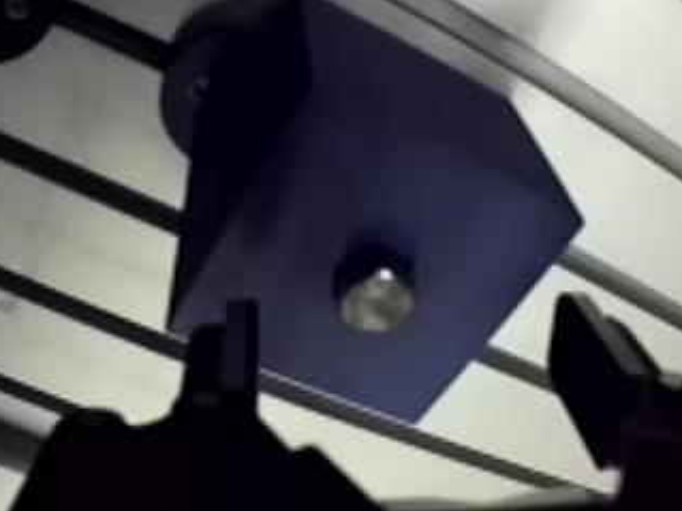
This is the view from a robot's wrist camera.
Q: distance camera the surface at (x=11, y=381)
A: It's roughly 0.303 m from the lens.
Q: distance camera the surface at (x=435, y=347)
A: It's roughly 0.205 m from the lens.
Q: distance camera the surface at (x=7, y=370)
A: It's roughly 0.291 m from the lens.
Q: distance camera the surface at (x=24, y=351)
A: It's roughly 0.286 m from the lens.
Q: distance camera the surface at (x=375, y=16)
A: It's roughly 0.225 m from the lens.
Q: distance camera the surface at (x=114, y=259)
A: It's roughly 0.267 m from the lens.
